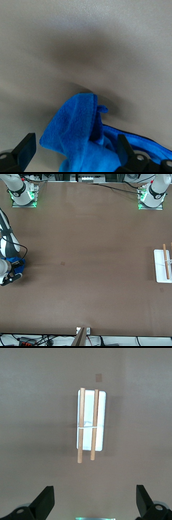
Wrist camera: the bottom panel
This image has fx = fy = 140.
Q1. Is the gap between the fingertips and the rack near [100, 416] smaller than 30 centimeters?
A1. No.

